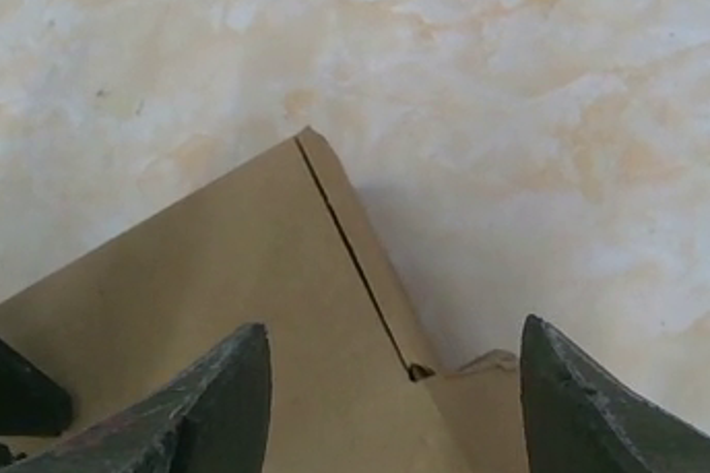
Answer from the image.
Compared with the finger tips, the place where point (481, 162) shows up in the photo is higher.
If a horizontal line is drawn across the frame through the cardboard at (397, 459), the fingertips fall above it.
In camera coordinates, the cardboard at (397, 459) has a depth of 8.8 inches.
